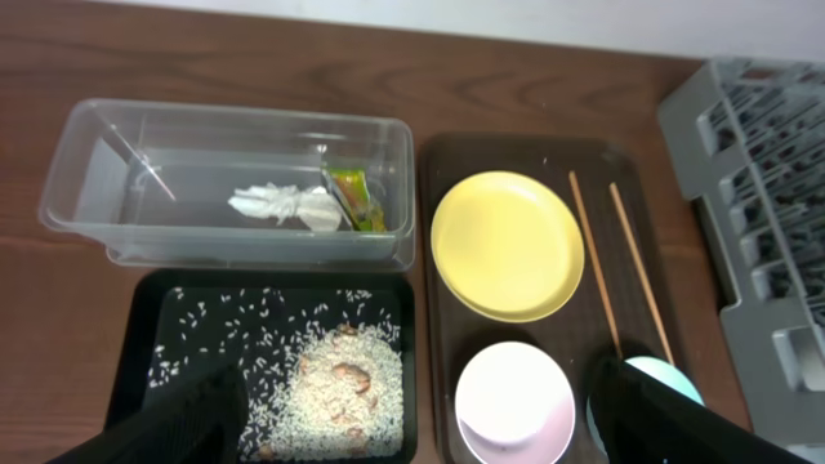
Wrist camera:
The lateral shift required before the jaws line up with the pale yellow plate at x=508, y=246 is 11 centimetres to the right.
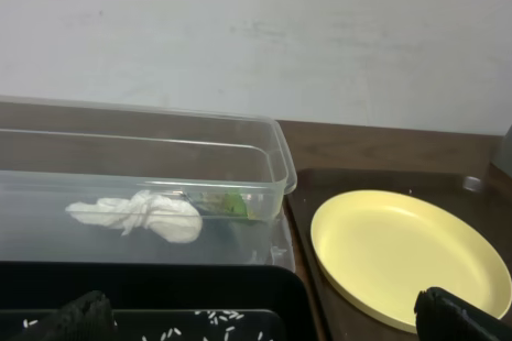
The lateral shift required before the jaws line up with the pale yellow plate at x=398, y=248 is 14 centimetres to the right.
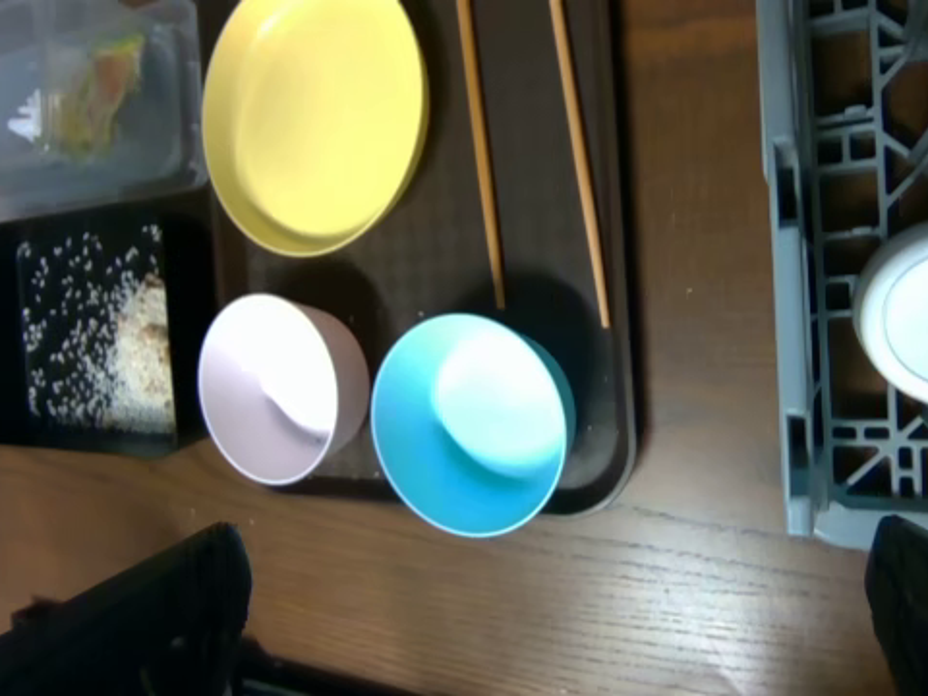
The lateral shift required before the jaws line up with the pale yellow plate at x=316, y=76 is 15 centimetres to the left.
